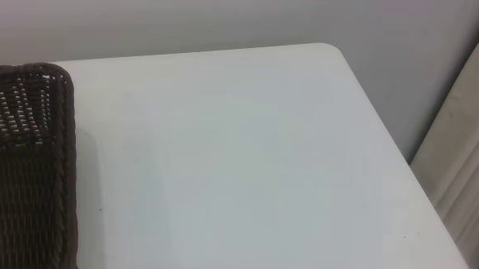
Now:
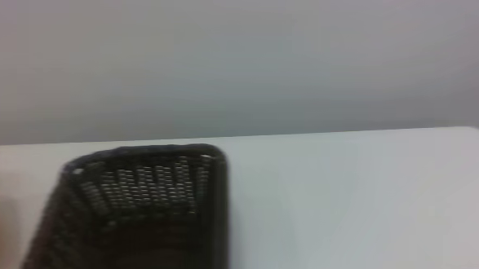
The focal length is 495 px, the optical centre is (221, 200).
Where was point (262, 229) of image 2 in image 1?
[118, 155]
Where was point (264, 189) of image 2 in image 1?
[119, 114]
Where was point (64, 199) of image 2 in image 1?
out of view
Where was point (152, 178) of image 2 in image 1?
out of view
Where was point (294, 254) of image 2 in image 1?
[152, 178]
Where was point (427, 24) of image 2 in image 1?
out of view
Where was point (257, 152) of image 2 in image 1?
[109, 76]
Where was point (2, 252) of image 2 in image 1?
out of view
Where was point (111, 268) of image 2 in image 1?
out of view
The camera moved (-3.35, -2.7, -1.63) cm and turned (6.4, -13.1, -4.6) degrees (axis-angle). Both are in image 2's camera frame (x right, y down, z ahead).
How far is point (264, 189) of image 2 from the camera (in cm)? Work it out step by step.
Same point in image 1: (119, 114)
Lens distortion: small
Without the rotation = (119, 114) rotated by (-6.4, 13.1, 4.6) degrees = (239, 168)
Disparity in x = 239 − 264 = -25 px
Pixels from centre = 239 − 221 = 18 px
Depth = (focal length × move right − pixels from centre × move ahead) ÷ disparity = (495 × (-3.35) − 18 × (-1.63)) ÷ (-25) = (-1658.25 − (-29.34)) ÷ (-25) = -1628.91 ÷ (-25) = 65.2 cm
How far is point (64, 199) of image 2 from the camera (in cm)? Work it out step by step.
Same point in image 1: out of view, so can't triangulate
Depth by eye ≈ 58.3 cm
